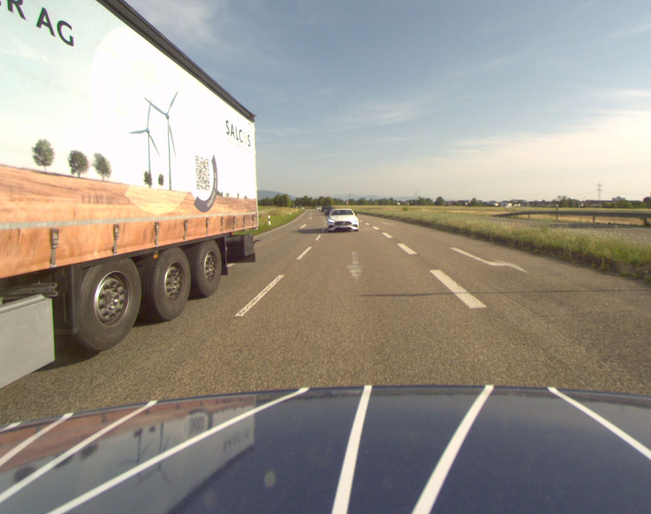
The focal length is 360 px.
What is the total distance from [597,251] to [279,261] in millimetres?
8837

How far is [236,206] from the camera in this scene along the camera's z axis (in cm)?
795

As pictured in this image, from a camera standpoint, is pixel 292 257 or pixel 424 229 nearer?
pixel 292 257

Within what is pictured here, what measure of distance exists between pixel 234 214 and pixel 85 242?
4.16 meters

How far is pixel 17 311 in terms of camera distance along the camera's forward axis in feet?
11.7

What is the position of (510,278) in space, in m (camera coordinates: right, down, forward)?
(3.96, 0.48, 7.42)

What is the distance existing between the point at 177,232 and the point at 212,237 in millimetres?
1329

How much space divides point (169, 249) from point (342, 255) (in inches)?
293

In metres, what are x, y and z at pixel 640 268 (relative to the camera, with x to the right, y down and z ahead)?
(6.22, 0.26, 6.49)

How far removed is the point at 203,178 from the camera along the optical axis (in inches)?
248

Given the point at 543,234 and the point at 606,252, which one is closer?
the point at 606,252

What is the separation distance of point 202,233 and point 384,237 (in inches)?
484

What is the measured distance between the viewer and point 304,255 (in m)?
12.6

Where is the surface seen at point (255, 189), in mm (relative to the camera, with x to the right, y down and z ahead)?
(-1801, -1751, 9423)

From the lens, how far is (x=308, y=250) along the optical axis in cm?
1411

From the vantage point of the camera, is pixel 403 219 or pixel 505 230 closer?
pixel 505 230

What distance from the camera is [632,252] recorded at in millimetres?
7647

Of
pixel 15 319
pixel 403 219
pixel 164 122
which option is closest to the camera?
pixel 15 319

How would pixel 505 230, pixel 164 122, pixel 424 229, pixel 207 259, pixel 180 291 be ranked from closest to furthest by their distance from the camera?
pixel 164 122 → pixel 180 291 → pixel 207 259 → pixel 505 230 → pixel 424 229

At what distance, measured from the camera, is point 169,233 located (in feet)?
17.0

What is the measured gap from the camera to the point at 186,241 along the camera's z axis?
19.0 feet

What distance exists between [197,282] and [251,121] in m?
4.68

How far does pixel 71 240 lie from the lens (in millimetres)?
3676
